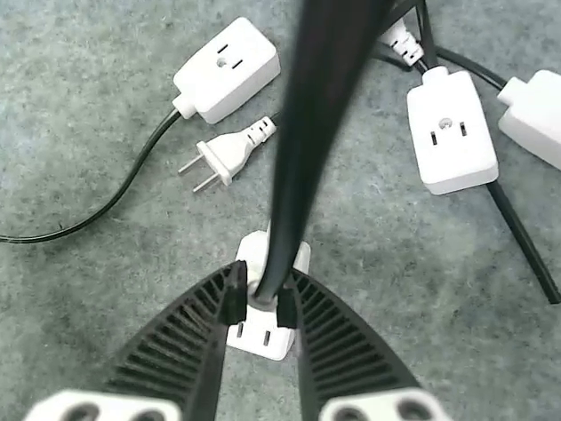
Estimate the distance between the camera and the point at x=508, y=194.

approximately 0.185 meters

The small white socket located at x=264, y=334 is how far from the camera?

approximately 0.173 meters

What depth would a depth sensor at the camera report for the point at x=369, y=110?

approximately 0.204 meters

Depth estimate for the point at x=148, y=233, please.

approximately 0.206 meters

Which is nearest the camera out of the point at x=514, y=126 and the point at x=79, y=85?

the point at x=514, y=126

